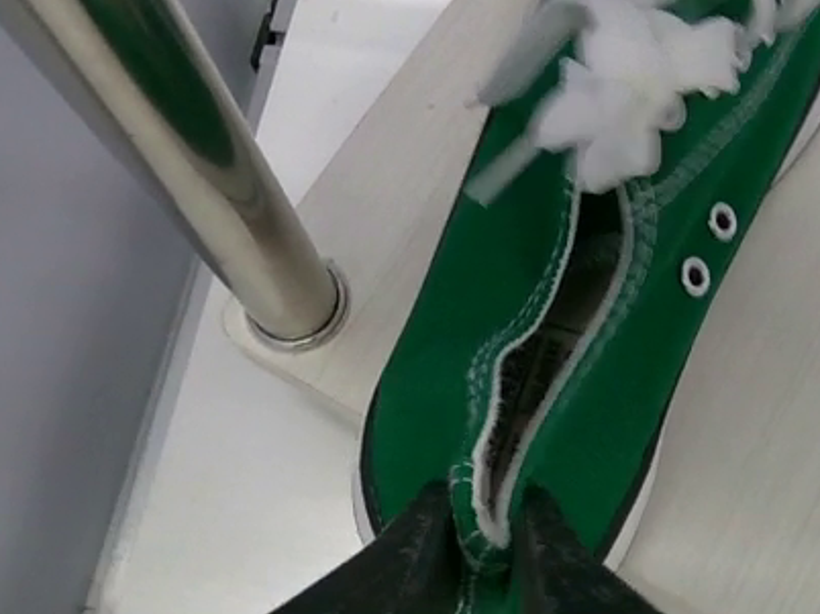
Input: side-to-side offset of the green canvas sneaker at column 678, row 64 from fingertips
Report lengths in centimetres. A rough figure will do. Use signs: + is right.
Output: 4
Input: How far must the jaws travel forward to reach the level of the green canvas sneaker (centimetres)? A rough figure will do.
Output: 8
